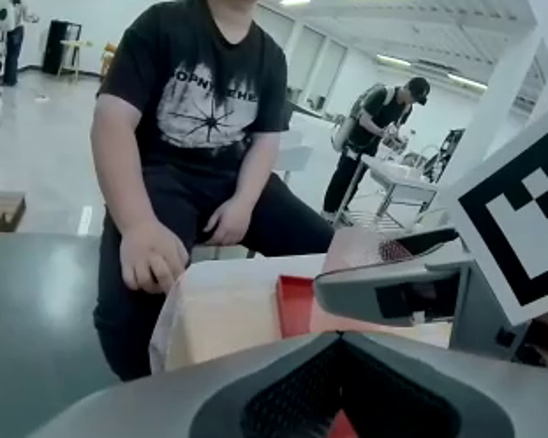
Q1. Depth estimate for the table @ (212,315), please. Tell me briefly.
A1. Somewhere near 27.7 centimetres.

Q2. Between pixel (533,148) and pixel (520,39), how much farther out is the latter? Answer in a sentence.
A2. Pixel (520,39) is 143.3 centimetres farther back.

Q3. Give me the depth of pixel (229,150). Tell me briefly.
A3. 69.4 centimetres.

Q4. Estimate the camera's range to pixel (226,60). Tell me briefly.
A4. Estimated at 59.7 centimetres.

